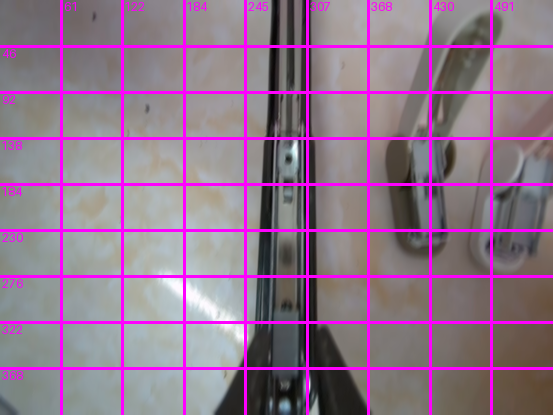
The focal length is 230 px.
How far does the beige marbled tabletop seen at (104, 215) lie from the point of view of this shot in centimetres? 15.5 centimetres
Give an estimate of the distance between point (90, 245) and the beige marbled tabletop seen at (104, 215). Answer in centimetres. 1.9 centimetres
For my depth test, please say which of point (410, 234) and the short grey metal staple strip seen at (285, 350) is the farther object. Point (410, 234)
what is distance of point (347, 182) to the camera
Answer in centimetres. 14.4 centimetres
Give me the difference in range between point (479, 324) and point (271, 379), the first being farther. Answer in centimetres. 3.3 centimetres
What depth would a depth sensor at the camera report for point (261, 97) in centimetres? 15.5 centimetres
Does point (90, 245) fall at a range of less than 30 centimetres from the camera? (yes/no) Yes
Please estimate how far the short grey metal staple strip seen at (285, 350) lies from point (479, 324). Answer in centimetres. 11.9 centimetres
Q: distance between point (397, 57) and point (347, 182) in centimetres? 8.7 centimetres
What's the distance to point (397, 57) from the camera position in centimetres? 15.0 centimetres
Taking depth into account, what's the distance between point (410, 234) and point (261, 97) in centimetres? 12.3 centimetres
